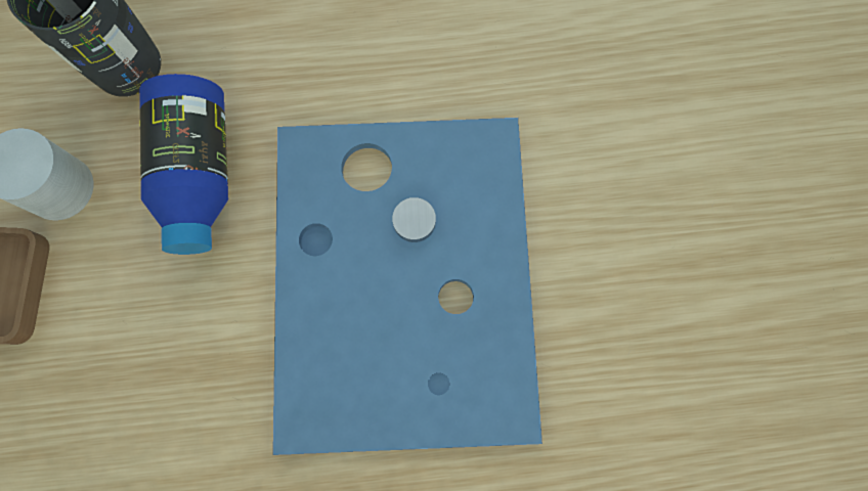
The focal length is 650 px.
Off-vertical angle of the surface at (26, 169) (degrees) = 90
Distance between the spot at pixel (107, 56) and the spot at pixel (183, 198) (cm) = 11
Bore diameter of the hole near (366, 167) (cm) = 3
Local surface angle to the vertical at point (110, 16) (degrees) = 1
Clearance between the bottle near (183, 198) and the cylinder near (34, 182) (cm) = 5
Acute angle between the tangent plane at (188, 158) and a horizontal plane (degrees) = 25
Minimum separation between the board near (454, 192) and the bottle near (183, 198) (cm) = 3
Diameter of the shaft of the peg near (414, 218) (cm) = 3
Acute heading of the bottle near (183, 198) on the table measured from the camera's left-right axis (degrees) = 84
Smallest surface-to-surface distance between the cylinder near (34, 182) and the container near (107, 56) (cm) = 5
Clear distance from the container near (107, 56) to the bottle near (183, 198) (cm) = 2
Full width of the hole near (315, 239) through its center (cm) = 2
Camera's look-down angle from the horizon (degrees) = 77
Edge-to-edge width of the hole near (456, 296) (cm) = 2
